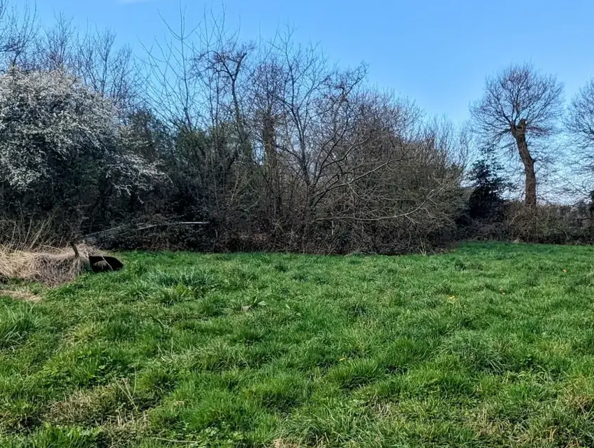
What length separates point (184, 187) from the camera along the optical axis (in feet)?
63.5

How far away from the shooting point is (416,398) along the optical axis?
3850 millimetres

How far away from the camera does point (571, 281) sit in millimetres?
8950

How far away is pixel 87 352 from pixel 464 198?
22171 mm

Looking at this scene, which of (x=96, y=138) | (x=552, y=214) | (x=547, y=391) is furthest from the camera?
(x=552, y=214)

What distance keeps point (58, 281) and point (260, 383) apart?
238 inches

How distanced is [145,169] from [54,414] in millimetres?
14658

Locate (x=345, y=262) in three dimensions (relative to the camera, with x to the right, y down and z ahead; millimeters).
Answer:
(1401, 1130, 13906)

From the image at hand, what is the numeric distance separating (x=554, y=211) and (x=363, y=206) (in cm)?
1312

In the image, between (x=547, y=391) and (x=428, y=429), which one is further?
(x=547, y=391)

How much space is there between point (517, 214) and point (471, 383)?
77.9ft

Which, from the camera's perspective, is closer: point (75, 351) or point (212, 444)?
point (212, 444)

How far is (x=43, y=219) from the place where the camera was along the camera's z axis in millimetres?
16577

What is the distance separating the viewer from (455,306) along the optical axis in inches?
271

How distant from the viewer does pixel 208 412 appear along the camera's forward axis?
364cm

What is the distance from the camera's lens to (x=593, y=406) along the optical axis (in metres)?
3.49

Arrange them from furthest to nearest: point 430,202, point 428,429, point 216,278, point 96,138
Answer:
point 430,202
point 96,138
point 216,278
point 428,429

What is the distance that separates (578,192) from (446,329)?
26028mm

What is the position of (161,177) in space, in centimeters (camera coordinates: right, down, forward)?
(-436, -138, 1826)

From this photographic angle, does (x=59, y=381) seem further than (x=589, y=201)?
No

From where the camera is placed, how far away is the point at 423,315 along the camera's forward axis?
634 centimetres

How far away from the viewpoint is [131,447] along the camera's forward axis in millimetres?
3255

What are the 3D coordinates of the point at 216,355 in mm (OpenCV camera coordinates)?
(-725, 1276, 4931)
